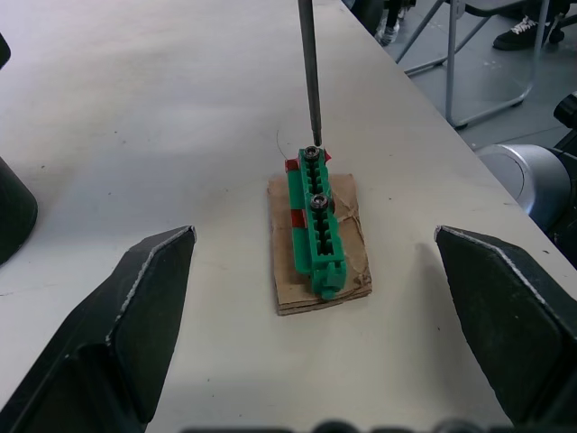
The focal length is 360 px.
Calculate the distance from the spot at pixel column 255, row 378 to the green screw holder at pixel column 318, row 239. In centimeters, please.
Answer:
3.9 centimeters
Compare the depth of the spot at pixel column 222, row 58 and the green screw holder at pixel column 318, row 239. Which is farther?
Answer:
Probably the spot at pixel column 222, row 58.
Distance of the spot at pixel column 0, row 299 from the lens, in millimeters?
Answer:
It's roughly 102 millimeters from the lens.
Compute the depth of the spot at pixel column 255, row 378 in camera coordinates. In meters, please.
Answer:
It's about 0.086 meters away.
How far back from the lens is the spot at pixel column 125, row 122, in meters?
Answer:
Roughly 0.155 meters.
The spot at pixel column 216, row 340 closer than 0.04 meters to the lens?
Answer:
No
